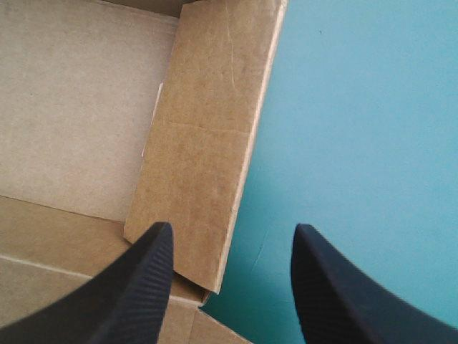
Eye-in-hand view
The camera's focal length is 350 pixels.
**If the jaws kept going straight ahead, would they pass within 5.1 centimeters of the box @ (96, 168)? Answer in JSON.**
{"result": false}

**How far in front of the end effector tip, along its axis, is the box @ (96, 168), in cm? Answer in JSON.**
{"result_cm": 15.9}

